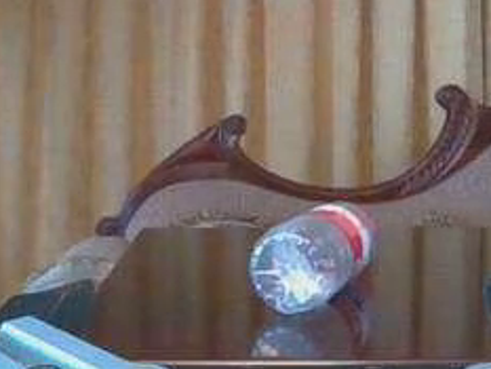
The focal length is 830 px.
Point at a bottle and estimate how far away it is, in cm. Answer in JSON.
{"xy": [310, 254], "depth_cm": 58.3}
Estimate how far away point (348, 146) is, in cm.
263.1
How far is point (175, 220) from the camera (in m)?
1.961
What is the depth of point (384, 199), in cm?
207.9
